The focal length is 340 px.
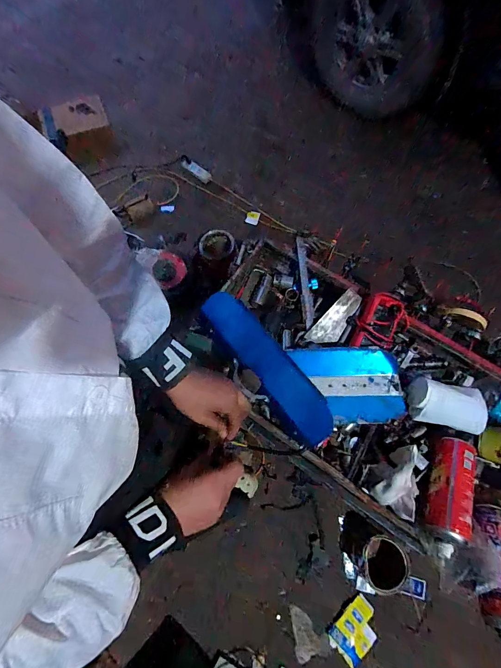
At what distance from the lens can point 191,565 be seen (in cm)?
122.2

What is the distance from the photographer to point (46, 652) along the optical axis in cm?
29.1

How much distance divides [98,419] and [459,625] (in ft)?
5.021

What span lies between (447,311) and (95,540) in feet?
2.470

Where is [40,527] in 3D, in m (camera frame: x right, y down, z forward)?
(-0.125, 0.115, 0.201)

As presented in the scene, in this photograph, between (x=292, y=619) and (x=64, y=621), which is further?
(x=292, y=619)

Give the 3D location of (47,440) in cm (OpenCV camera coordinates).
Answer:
(-12.4, 6.6, 20.8)

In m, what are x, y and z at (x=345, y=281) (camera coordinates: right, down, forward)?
(0.212, -0.118, 0.750)

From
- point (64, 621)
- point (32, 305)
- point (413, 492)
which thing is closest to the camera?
point (32, 305)

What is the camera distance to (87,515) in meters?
0.240

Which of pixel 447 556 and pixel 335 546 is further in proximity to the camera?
pixel 335 546

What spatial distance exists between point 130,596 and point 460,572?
0.481m

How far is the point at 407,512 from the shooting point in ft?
1.875

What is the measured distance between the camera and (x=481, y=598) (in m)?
0.475

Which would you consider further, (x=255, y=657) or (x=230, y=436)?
(x=255, y=657)

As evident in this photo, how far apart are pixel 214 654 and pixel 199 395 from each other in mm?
1203

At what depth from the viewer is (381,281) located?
0.774 m

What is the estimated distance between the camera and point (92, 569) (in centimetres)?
32.8

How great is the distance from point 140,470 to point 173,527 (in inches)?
3.08

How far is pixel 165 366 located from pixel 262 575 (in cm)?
115.9

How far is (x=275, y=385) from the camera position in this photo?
451 mm

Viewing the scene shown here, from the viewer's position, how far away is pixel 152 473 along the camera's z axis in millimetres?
425

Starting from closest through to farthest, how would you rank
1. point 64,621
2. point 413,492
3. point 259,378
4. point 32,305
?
point 32,305, point 64,621, point 259,378, point 413,492
